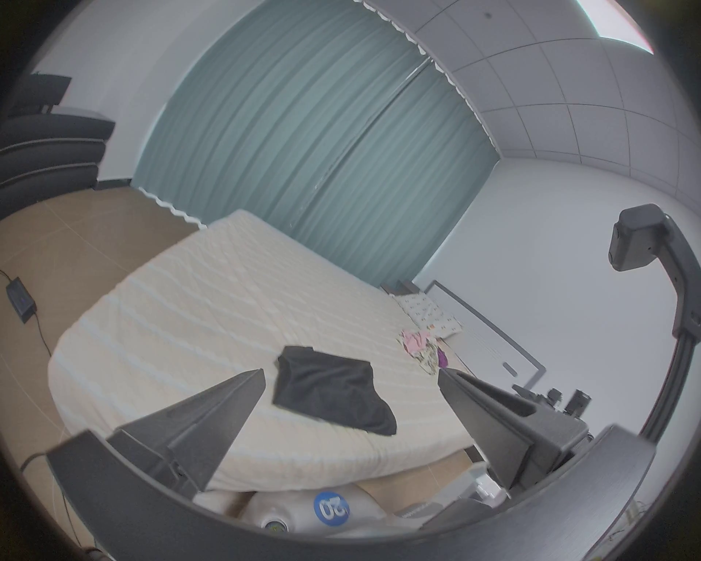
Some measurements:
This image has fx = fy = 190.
depth from camera for the spot at <248, 242>
a: 4 feet
b: 6 feet
c: 10 feet
d: 3 feet
Answer: d
Where along the depth axis is the spot at <278, 218>, counting from the camera? No need to be exact.
Answer: 5 feet
the depth at the spot at <464, 243>?
a: 23 feet
b: 7 feet
c: 10 feet
d: 15 feet
Answer: b
Distance of the spot at <482, 216> from the lens?
a: 6 feet
b: 9 feet
c: 4 feet
d: 13 feet
Answer: a
How far does the camera sit from the spot at <355, 251>?
a: 28 feet
b: 7 feet
c: 14 feet
Answer: b
